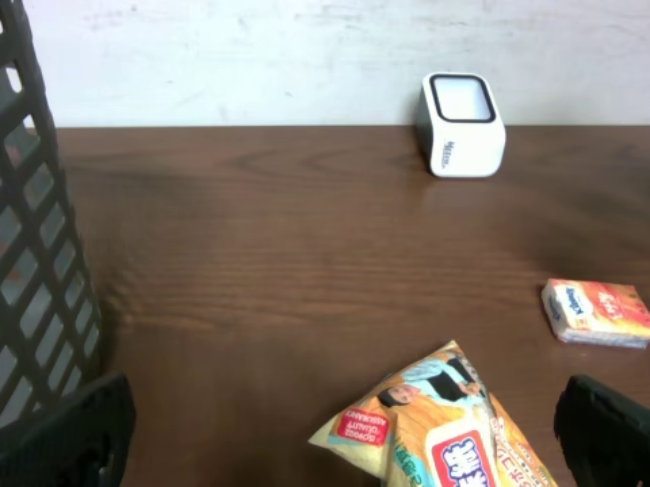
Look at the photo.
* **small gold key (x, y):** Not found.
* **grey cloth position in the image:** Can't see any grey cloth.
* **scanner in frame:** Yes.
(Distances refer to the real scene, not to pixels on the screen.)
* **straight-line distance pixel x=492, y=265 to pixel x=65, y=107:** 53.7 centimeters.
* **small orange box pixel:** x=599, y=311
